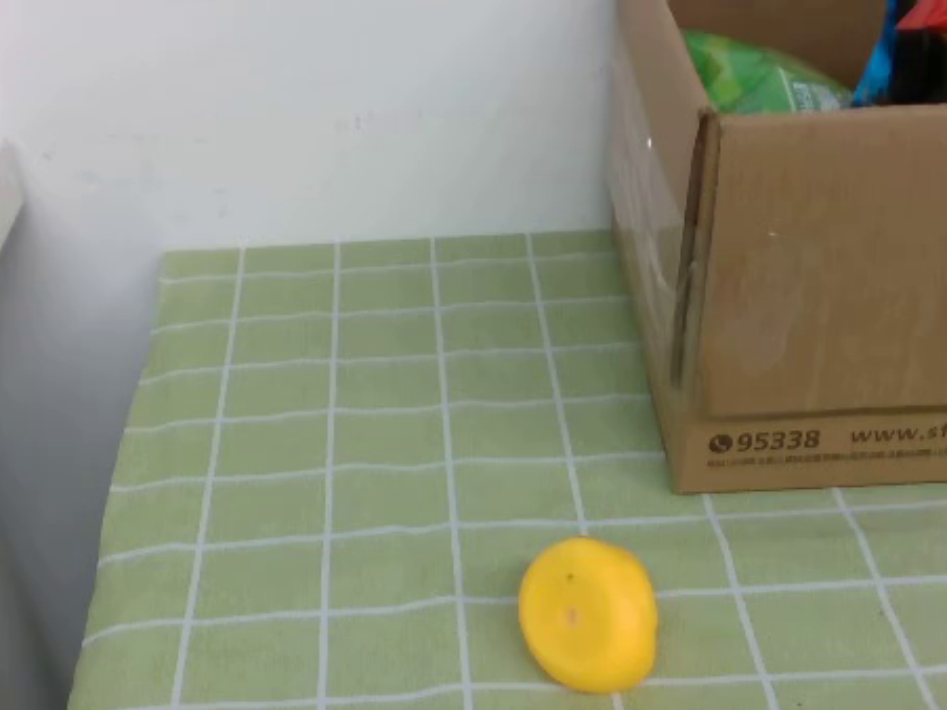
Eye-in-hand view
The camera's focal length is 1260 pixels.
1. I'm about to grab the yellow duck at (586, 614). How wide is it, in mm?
41mm
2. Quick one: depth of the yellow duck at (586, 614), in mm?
368mm
